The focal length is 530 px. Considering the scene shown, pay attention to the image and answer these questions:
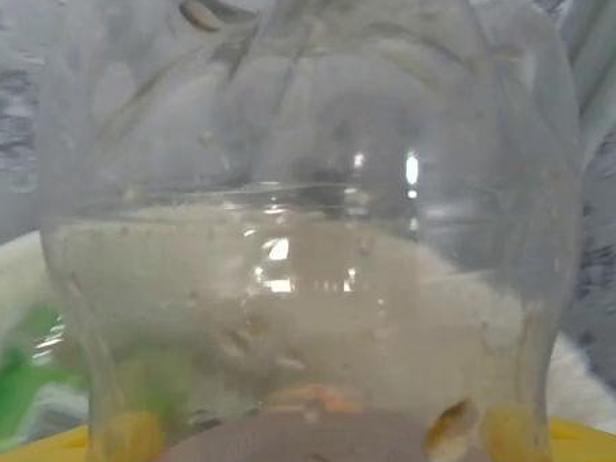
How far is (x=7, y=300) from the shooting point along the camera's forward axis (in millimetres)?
187

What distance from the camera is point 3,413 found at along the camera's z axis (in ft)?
0.52

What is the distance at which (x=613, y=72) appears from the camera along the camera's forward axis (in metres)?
0.30

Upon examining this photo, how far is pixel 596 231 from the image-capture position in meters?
0.34

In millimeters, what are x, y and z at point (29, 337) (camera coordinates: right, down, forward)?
(-105, 40, 199)

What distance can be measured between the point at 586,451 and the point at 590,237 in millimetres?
307

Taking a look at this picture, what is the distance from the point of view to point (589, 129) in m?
0.33

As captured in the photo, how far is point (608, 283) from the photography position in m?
0.33

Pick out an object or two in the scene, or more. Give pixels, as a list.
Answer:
- clear bottle (312, 250)

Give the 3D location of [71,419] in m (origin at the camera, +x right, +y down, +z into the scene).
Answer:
(-0.073, 0.058, 0.162)

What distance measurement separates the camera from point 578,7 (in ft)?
0.97

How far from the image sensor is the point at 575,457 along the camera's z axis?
0.07 m
